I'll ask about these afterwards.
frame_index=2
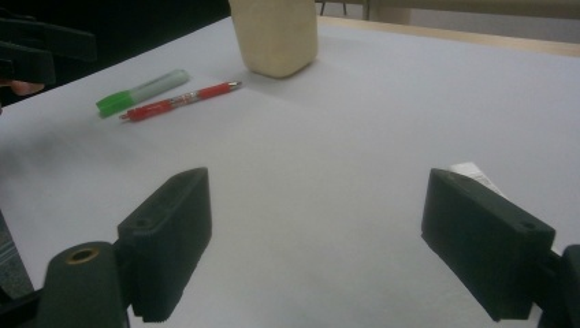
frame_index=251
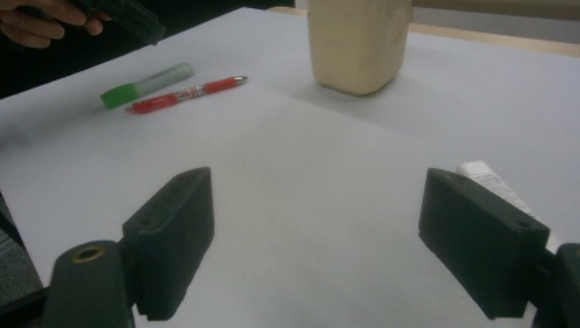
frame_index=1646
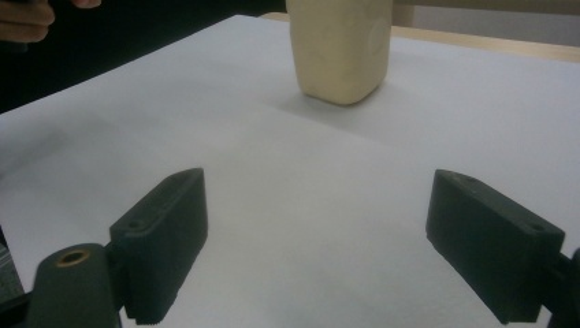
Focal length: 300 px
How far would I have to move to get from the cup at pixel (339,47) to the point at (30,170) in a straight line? 342 millimetres
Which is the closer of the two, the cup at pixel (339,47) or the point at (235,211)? The point at (235,211)
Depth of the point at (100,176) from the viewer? 288 millimetres
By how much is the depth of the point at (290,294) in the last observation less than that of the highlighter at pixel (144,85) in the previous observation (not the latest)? 198 millimetres
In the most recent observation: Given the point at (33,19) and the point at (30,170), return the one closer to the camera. The point at (33,19)
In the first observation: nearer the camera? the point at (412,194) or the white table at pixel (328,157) The point at (412,194)
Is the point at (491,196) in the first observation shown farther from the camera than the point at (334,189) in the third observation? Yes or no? No
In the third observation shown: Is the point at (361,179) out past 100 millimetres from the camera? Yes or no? Yes
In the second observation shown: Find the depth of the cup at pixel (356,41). 276 millimetres
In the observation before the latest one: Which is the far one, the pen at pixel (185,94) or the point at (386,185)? The pen at pixel (185,94)
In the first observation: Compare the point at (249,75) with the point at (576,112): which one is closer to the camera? The point at (576,112)
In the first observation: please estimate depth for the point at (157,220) 67 millimetres
